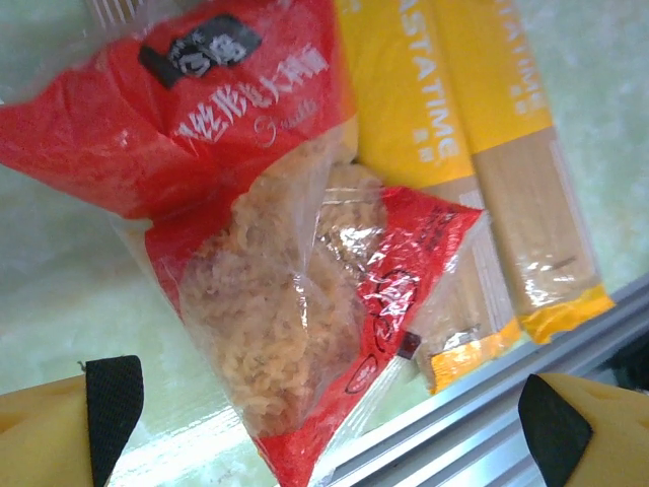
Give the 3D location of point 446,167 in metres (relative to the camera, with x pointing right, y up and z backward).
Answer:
(0.081, 0.050, -0.262)

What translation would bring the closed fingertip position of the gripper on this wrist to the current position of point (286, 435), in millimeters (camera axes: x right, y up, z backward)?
(-17, -49, -67)

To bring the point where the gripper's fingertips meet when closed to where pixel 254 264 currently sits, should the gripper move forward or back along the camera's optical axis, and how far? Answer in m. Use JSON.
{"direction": "forward", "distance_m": 0.065}

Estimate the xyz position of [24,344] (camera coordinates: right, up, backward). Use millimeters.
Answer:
(-146, -49, -192)

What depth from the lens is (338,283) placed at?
0.18 meters

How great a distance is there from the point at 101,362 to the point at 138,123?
0.277ft

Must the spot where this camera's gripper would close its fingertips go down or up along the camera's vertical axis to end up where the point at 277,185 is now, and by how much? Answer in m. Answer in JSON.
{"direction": "up", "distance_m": 0.052}

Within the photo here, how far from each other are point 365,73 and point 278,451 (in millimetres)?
219

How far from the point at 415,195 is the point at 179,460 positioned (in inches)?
7.50

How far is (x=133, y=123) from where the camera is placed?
0.445 feet

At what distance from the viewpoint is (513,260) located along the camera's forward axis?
295 millimetres

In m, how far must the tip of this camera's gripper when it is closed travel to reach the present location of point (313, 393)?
0.08

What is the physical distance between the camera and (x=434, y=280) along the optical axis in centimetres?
21.6

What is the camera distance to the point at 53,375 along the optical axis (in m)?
0.20

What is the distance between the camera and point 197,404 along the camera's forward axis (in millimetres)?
219

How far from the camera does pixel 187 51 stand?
0.15 metres

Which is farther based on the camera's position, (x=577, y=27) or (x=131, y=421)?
(x=577, y=27)

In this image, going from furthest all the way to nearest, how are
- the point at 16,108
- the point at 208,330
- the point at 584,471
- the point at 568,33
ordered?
the point at 568,33, the point at 208,330, the point at 16,108, the point at 584,471

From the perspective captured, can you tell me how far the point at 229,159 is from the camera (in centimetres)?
14.8

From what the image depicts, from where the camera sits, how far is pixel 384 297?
19.8cm

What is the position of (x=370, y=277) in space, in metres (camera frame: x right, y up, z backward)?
(0.023, -0.017, -0.197)

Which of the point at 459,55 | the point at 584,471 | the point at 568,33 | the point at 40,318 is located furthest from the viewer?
the point at 568,33

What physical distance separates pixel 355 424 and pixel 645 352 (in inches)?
11.60

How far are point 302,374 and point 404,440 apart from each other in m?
0.14

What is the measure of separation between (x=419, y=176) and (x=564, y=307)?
0.16 meters

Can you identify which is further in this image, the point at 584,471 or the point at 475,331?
the point at 475,331

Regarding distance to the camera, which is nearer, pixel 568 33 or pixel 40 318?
pixel 40 318
